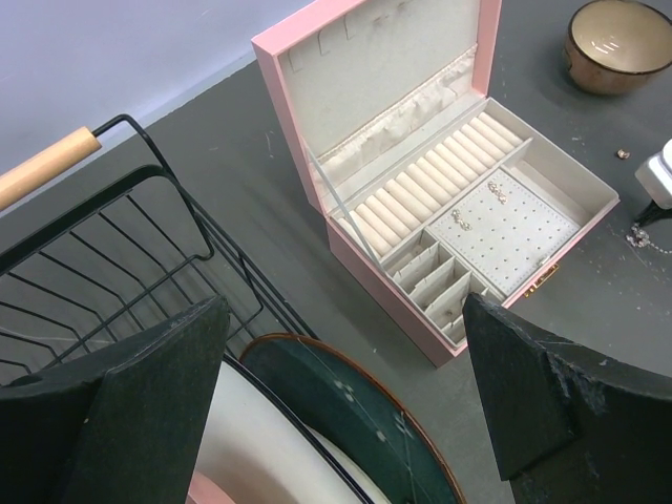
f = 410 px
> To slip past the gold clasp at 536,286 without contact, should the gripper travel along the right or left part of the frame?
left
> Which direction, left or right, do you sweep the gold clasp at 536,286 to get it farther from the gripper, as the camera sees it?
right
